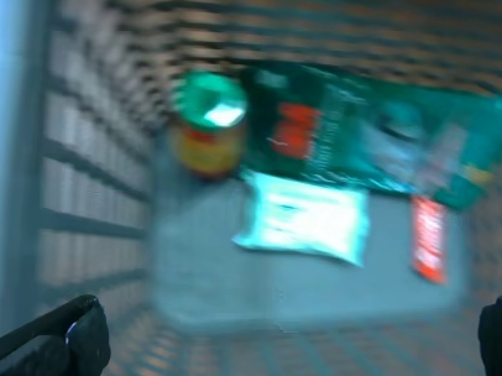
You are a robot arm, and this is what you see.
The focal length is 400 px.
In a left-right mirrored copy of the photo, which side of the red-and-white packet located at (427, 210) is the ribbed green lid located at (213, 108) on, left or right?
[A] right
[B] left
A
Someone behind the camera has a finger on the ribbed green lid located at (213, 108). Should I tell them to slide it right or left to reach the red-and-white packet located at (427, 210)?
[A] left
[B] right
B
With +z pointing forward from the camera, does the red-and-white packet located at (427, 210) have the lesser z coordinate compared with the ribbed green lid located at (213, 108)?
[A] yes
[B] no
B
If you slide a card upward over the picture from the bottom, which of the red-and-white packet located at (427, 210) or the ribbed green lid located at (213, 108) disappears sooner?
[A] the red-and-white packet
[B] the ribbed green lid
A
